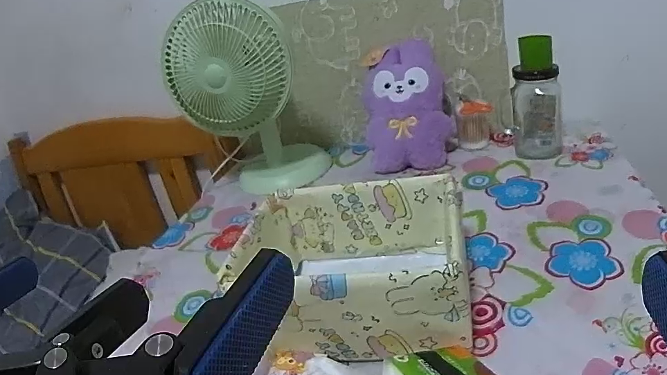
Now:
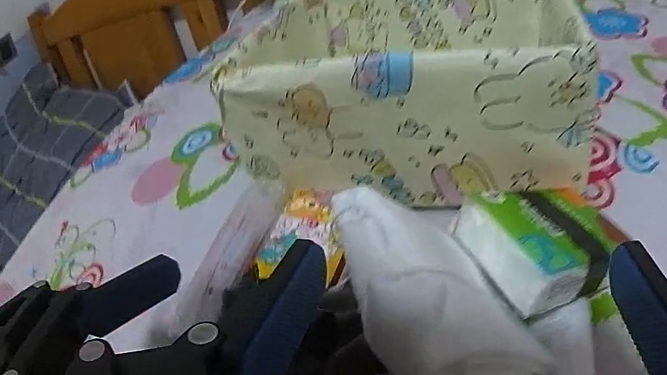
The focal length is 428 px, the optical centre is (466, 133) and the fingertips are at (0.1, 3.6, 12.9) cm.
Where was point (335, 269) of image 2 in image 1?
out of view
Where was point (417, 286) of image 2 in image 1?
out of view
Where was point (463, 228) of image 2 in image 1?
out of view
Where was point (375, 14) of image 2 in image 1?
[323, 216]
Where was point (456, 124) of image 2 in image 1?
[377, 313]
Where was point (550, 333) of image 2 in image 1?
out of view
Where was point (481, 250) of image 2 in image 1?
out of view
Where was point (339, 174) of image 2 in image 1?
[307, 341]
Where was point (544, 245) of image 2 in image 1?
out of view
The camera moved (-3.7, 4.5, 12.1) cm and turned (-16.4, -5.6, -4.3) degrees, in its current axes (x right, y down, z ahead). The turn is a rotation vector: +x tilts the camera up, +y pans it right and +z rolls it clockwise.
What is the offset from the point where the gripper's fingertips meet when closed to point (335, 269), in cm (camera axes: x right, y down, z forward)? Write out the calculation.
Match in image 1: out of view, so can't triangulate
Depth ≈ 18.6 cm
Right of the camera ≈ -6.1 cm
Down from the camera ≈ 6.4 cm
From the fingertips = (right, down, depth) - fingertips = (-6.1, 6.4, 18.6) - (0.1, 3.6, 12.9) = (-6.2, 2.8, 5.7) cm
Between the fingers? no
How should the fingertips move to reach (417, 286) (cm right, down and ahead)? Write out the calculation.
Match in image 1: out of view, so can't triangulate
Depth ≈ 11.2 cm
Right of the camera ≈ -1.4 cm
Down from the camera ≈ 4.2 cm
From the fingertips = (right, down, depth) - fingertips = (-1.4, 4.2, 11.2) - (0.1, 3.6, 12.9) = (-1.5, 0.6, -1.7) cm
Between the fingers? yes
